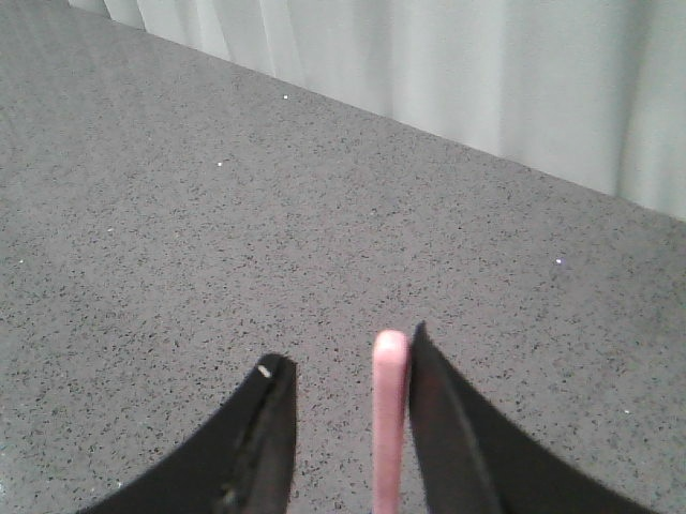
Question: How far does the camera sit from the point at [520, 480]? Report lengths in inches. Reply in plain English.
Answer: It's about 2.6 inches away.

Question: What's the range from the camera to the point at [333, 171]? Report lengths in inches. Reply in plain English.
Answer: Looks like 21.3 inches.

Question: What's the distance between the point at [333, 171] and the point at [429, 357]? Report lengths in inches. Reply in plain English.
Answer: Roughly 17.6 inches.

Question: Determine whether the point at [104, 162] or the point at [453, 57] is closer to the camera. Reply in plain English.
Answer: It's the point at [453, 57].

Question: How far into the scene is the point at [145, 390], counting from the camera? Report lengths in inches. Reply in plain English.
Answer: It's roughly 14.8 inches from the lens.

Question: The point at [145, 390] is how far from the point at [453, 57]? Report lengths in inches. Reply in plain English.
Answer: My estimate is 15.6 inches.

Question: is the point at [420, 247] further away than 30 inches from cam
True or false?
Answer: false

